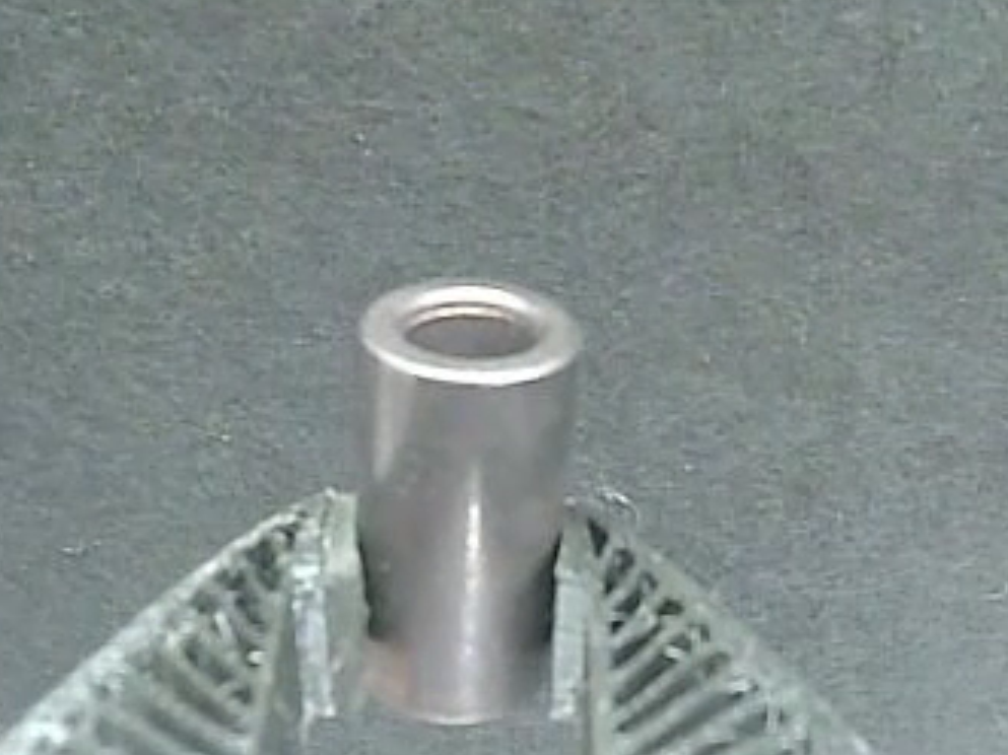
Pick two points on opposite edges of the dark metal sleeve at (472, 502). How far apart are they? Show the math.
Actual size ≈ 1.8 cm
Edges: (357, 500), (561, 504)
Apparent size = √((561 - 357)² + (504 - 500)²) = 204 px
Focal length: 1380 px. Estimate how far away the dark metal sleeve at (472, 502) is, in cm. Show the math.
Depth = focal length · actual size / apparent size = 1380 · 1.8 / 204 = 12.2 cm
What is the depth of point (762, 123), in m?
0.230
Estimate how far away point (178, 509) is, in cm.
23.8
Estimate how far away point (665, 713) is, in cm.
10.1
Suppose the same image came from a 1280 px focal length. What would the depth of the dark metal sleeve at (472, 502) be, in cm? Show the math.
Depth = focal length · actual size / apparent size = 1280 · 1.8 / 204 = 11.3 cm
